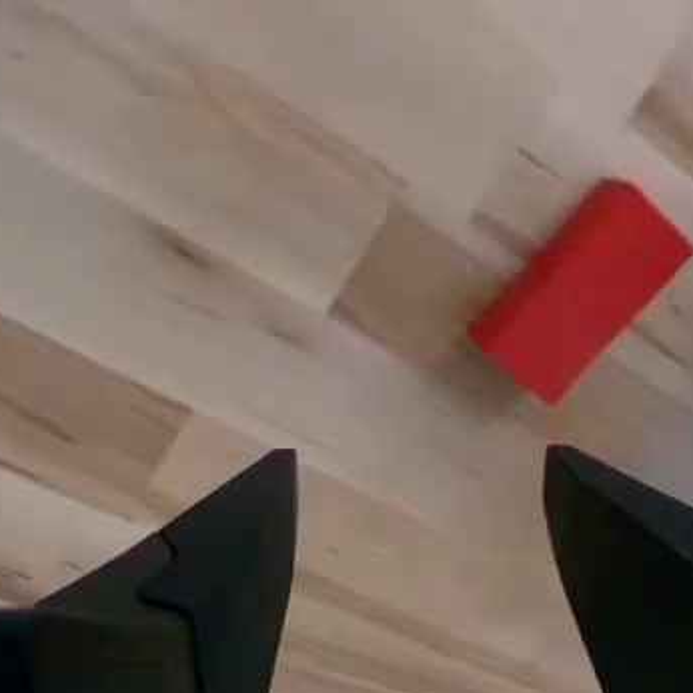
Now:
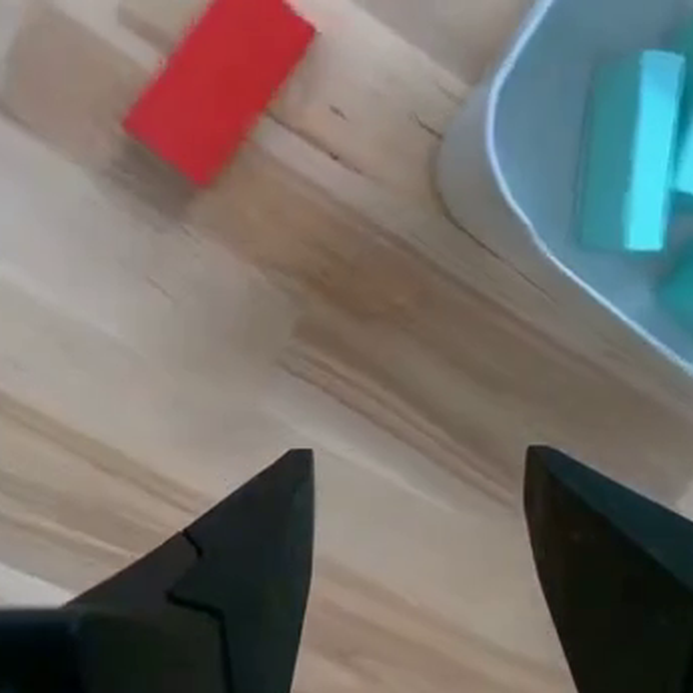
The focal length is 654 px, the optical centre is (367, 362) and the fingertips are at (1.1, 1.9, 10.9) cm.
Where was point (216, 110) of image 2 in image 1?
[582, 323]
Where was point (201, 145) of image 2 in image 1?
[556, 362]
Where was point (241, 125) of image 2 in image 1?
[605, 338]
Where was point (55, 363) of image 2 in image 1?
[372, 549]
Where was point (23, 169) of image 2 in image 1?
[359, 371]
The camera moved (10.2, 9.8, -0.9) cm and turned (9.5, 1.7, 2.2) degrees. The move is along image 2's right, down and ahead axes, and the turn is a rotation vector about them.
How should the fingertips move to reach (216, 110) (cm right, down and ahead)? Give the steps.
Same point in image 1: (582, 323)
Lens distortion: small
With the camera's turn undone = (582, 323) rotated by (-9.5, -1.7, -2.2) degrees = (562, 424)
Shift in x = 562 − 216 = 346 px
Pixels from centre = 562 − 367 = 195 px
Depth = (focal length × move right − pixels from centre × move ahead) / shift = (654 × 10.2 − 195 × (-0.9)) / 346 = (6670.8 − (-175.5)) / 346 = 6846.3 / 346 = 19.8 cm
Right of the camera = (x − centre x) × depth / focal length = (216 − 367) × 19.8 / 654 = -4.6 cm
Down from the camera = (y − centre y) × depth / focal length = (110 − 362) × 19.8 / 654 = -7.6 cm
From the fingertips = (right, down, depth) − fingertips = (-4.6, -7.6, 19.8) − (1.1, 1.9, 10.9) = (-5.7, -9.5, 8.9) cm
If I closed now, would that point be between the fingertips? no
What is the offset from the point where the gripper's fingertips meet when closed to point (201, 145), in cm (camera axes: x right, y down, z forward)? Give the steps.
Same point in image 1: (556, 362)
Lens distortion: small
With the camera's turn undone = (556, 362) rotated by (-9.5, -1.7, -2.2) degrees = (539, 464)
Shift in x = 539 − 201 = 338 px
Pixels from centre = 539 − 367 = 172 px
Depth = (focal length × move right − pixels from centre × move ahead) / shift = (654 × 10.2 − 172 × (-0.9)) / 338 = (6670.8 − (-154.8)) / 338 = 6825.6 / 338 = 20.2 cm
Right of the camera = (x − centre x) × depth / focal length = (201 − 367) × 20.2 / 654 = -5.1 cm
Down from the camera = (y − centre y) × depth / focal length = (145 − 362) × 20.2 / 654 = -6.7 cm
From the fingertips = (right, down, depth) − fingertips = (-5.1, -6.7, 20.2) − (1.1, 1.9, 10.9) = (-6.2, -8.6, 9.3) cm
If I closed now, would that point be between the fingertips? no
